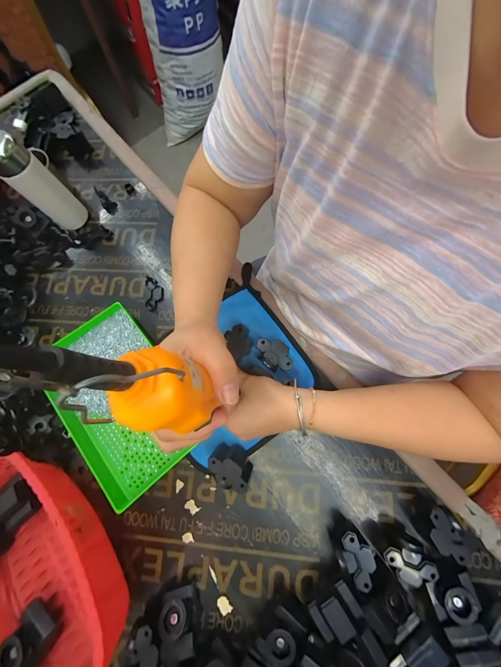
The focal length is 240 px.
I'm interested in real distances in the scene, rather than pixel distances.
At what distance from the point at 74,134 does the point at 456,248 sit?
2.206ft

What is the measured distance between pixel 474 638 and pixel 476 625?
0.012 metres

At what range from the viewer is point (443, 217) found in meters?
0.165

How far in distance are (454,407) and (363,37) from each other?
29.7 centimetres

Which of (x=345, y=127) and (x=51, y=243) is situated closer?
(x=345, y=127)

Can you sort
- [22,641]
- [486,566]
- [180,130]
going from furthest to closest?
[180,130], [486,566], [22,641]

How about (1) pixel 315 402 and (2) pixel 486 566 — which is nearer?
(1) pixel 315 402

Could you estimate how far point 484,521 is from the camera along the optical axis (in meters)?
0.308

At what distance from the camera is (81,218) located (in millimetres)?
462

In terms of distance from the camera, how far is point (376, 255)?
0.683ft

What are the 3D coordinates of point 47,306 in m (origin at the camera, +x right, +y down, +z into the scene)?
(-0.355, -0.048, 0.426)

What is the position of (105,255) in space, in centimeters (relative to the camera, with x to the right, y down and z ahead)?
(-26.4, -14.3, 44.2)

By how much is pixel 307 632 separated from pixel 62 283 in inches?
23.74

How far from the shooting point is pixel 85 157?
50.5 centimetres

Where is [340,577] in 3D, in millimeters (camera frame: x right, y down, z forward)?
(105, 285, 284)

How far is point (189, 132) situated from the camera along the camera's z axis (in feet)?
5.115

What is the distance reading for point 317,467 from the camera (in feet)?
1.093

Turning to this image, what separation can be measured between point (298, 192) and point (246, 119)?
0.240ft

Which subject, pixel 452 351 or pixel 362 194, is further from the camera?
pixel 452 351

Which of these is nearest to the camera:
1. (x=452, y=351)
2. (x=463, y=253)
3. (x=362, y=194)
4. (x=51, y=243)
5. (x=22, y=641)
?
(x=463, y=253)

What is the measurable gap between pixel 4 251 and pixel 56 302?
0.114 m

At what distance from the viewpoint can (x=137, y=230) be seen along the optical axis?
0.446 meters

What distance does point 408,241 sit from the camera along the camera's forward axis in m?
0.188
